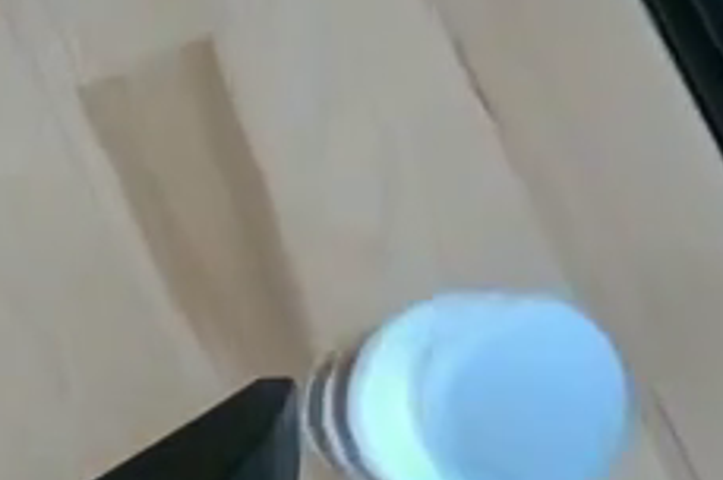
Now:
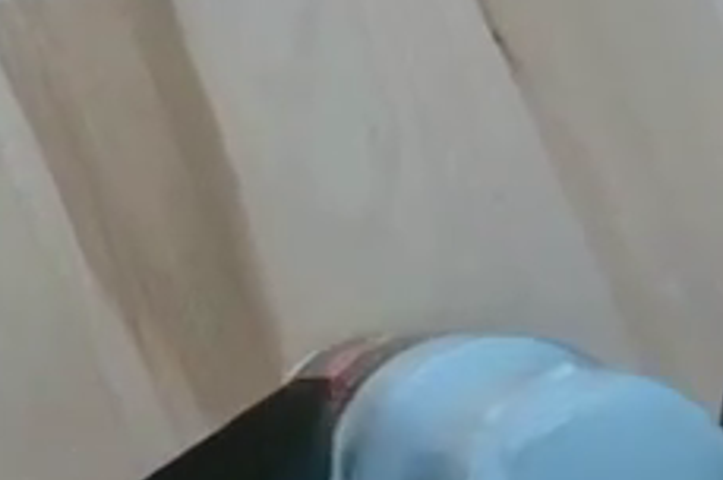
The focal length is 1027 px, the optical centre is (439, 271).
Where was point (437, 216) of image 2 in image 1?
[433, 236]
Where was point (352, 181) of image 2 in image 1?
[365, 210]
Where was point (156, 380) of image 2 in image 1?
[215, 362]
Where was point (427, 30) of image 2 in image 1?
[422, 91]
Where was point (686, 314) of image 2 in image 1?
[641, 311]
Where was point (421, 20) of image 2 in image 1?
[417, 83]
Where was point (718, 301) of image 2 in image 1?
[667, 300]
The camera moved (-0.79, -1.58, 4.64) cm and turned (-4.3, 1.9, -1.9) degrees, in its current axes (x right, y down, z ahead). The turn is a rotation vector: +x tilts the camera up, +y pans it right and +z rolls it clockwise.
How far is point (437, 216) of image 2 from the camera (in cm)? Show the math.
In image 1: (433, 236)
Lens distortion: small
With the camera's turn undone = (433, 236) rotated by (4.3, -1.9, 1.9) degrees = (401, 158)
Parallax in y = 158 - 216 = -58 px
Pixels from centre = 158 - 271 = -113 px
Depth = (focal length * move down - pixels from centre * move ahead) / parallax = (1027 * (-1.58) - (-113) * 4.64) / (-58) = (-1622.66 - (-524.32)) / (-58) = -1098.34 / (-58) = 18.9 cm
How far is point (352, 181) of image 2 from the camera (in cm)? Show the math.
In image 1: (365, 210)
Lens distortion: small
With the camera's turn undone = (365, 210) rotated by (4.3, -1.9, 1.9) degrees = (333, 129)
Parallax in y = 129 - 181 = -52 px
Pixels from centre = 129 - 271 = -142 px
Depth = (focal length * move down - pixels from centre * move ahead) / parallax = (1027 * (-1.58) - (-142) * 4.64) / (-52) = (-1622.66 - (-658.88)) / (-52) = -963.78 / (-52) = 18.5 cm
